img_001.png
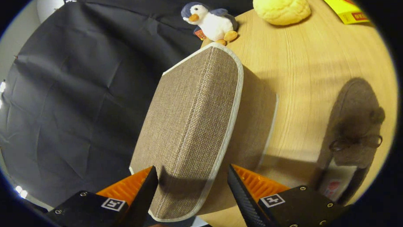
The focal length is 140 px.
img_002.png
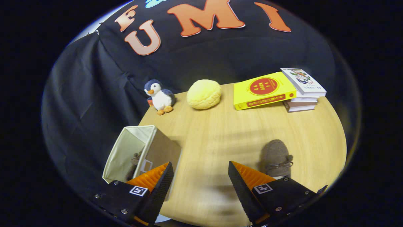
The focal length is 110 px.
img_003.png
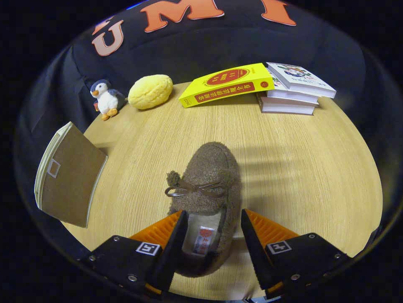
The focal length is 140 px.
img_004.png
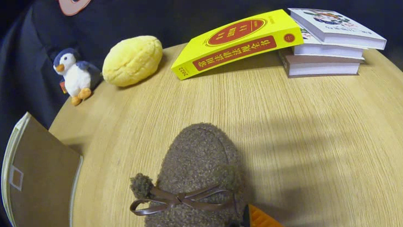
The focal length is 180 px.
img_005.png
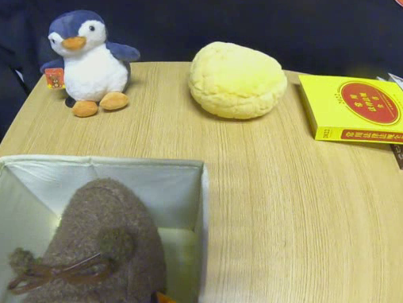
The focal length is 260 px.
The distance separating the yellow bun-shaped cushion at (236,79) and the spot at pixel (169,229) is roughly 27.2 cm.
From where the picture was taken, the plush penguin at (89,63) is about 40.7 cm away.
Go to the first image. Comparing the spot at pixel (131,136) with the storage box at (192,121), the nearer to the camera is the storage box at (192,121).
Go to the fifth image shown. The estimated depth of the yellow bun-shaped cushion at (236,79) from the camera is 39.6 cm.
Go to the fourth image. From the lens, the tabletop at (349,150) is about 16.6 cm away.
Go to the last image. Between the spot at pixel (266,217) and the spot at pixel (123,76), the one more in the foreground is the spot at pixel (266,217).
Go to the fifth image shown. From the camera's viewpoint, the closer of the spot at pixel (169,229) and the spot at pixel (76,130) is the spot at pixel (169,229).
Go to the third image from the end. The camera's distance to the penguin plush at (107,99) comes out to 47.2 cm.
